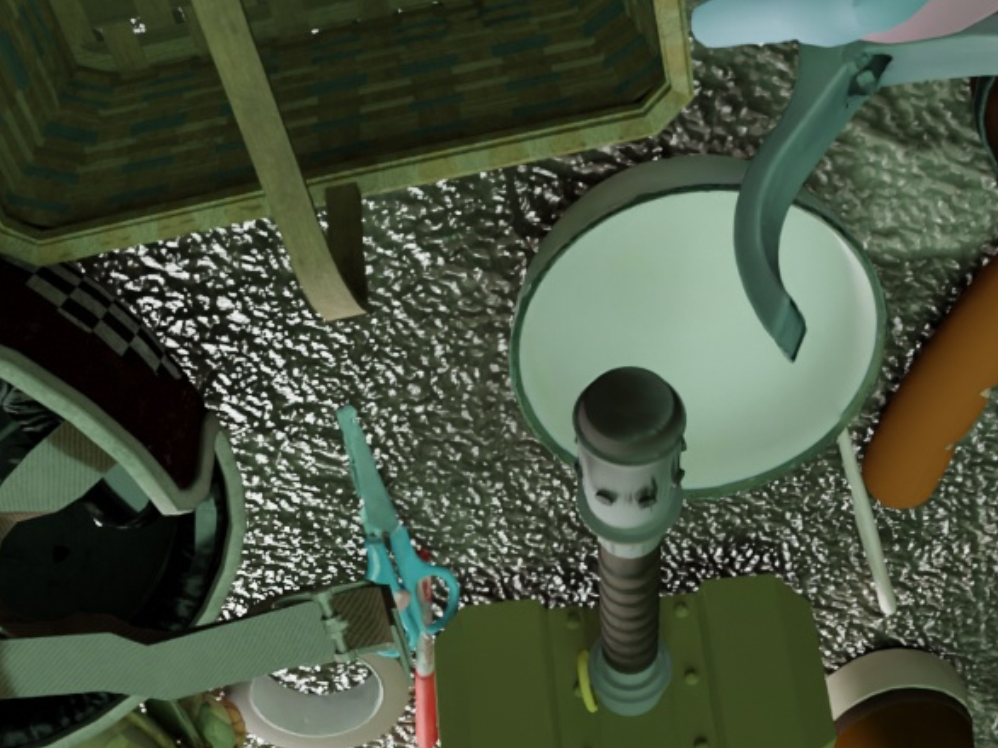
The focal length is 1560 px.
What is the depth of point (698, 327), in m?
0.62
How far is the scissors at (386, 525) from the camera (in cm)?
74.5
